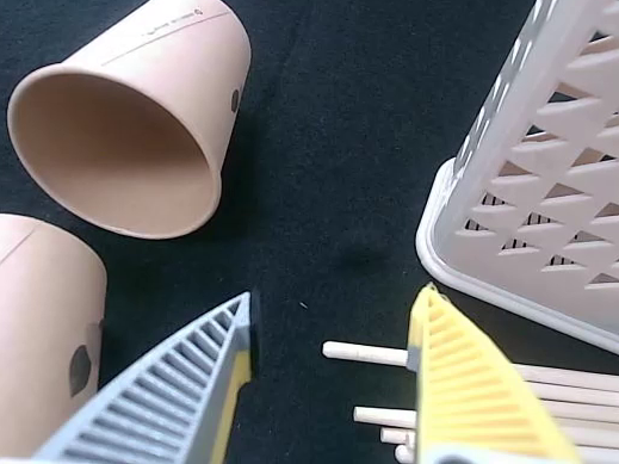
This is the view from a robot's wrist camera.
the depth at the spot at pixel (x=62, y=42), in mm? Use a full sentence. The estimated depth of the spot at pixel (x=62, y=42) from the camera is 261 mm.
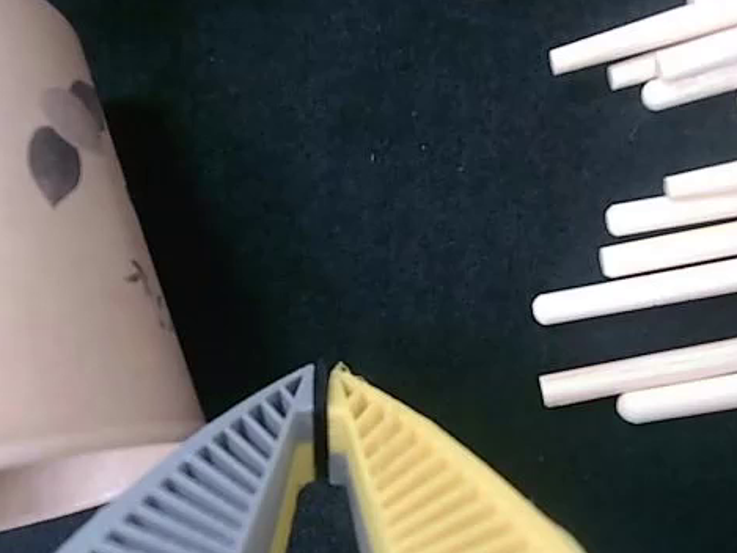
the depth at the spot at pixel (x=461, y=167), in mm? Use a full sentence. The estimated depth of the spot at pixel (x=461, y=167) from the camera is 136 mm.
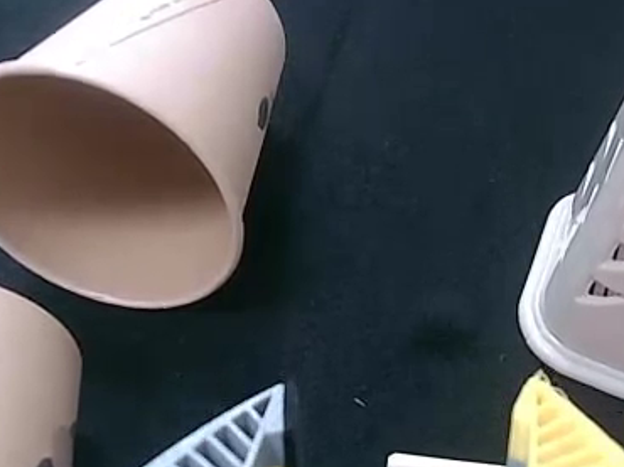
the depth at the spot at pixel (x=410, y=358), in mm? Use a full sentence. The estimated depth of the spot at pixel (x=410, y=358) from the camera is 208 mm.
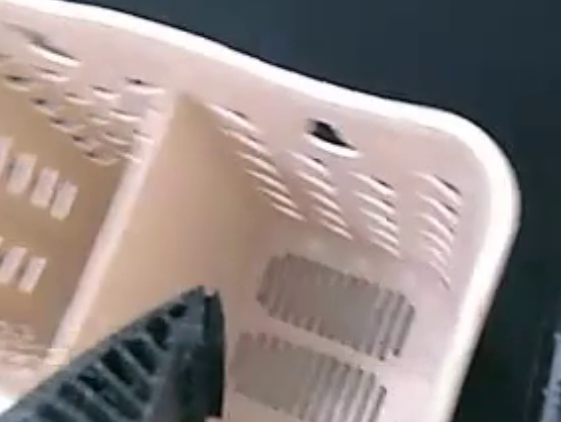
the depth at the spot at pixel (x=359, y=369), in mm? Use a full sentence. The estimated depth of the spot at pixel (x=359, y=369) from the camera is 298 mm.
